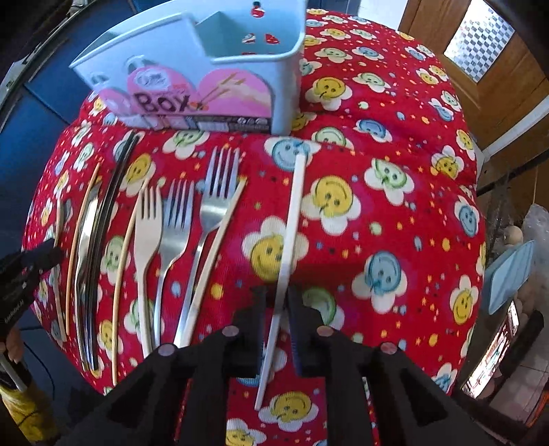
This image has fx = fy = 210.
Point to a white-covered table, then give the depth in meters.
This image doesn't seem to have a white-covered table in it.
Do you have the table in sight? Reply YES or NO.
YES
Where in the image do you see a white chopstick, and how far from the camera (in meters)?
(291, 220), 0.130 metres
